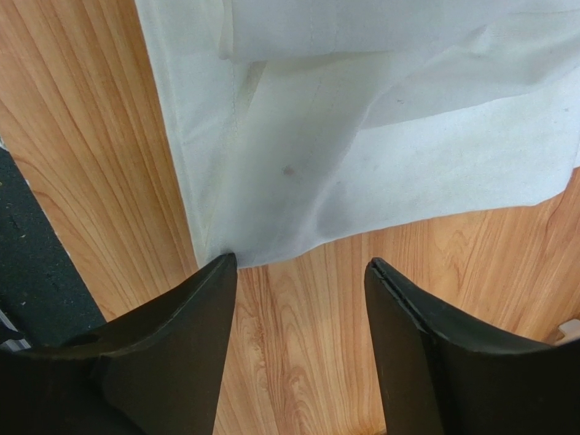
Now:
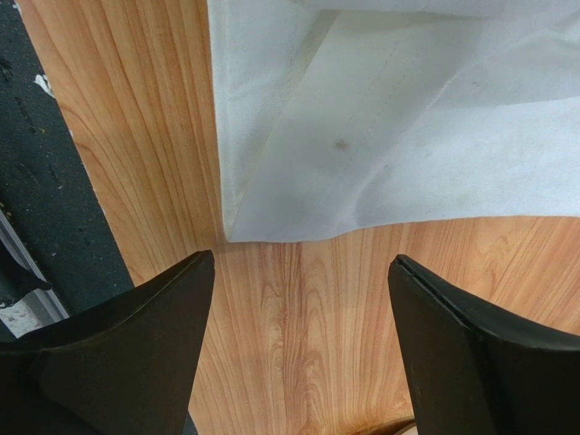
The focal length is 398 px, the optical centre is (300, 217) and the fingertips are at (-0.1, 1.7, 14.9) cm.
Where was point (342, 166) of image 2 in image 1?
[292, 190]
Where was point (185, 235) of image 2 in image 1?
[152, 267]
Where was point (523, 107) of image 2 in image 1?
[453, 114]
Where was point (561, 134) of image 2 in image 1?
[493, 133]
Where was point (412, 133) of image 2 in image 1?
[355, 151]
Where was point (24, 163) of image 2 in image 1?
out of view
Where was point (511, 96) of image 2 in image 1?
[434, 108]
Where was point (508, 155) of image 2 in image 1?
[448, 158]
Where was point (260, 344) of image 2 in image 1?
[242, 366]
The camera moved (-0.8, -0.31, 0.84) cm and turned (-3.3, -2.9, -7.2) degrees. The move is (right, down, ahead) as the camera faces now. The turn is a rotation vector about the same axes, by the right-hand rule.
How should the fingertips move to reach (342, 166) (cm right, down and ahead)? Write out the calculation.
In image 1: (292, 190)
Lens distortion: small
With the camera's turn undone = (292, 190) rotated by (3.3, 2.9, 7.2) degrees = (317, 167)
Parallax in x = 317 - 342 = -25 px
Pixels from centre = 317 - 300 = 17 px
Depth = (focal length × move right - pixels from centre × move ahead) / parallax = (398 × (-0.8) - 17 × 0.84) / (-25) = (-318.4 - 14.28) / (-25) = -332.68 / (-25) = 13.3 cm
Right of the camera = (x - centre x) × depth / focal length = (342 - 300) × 13.3 / 398 = 1.4 cm
Down from the camera = (y - centre y) × depth / focal length = (166 - 217) × 13.3 / 398 = -1.7 cm
Offset = (right, down, depth) - fingertips = (1.4, -1.7, 13.3) - (-0.1, 1.7, 14.9) = (1.5, -3.4, -1.6) cm
Would closing now pinch that exact spot? no
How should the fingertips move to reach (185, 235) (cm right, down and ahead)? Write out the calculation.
In image 1: (152, 267)
Lens distortion: small, but there's too little parallax to triangulate reliably
Depth ≈ 14.9 cm
Right of the camera = (x - centre x) × depth / focal length = (185 - 300) × 14.9 / 398 = -4.3 cm
Down from the camera = (y - centre y) × depth / focal length = (235 - 217) × 14.9 / 398 = 0.7 cm
Offset = (right, down, depth) - fingertips = (-4.3, 0.7, 14.9) - (-0.1, 1.7, 14.9) = (-4.2, -1.0, 0.0) cm
Would closing now pinch that exact spot? maybe
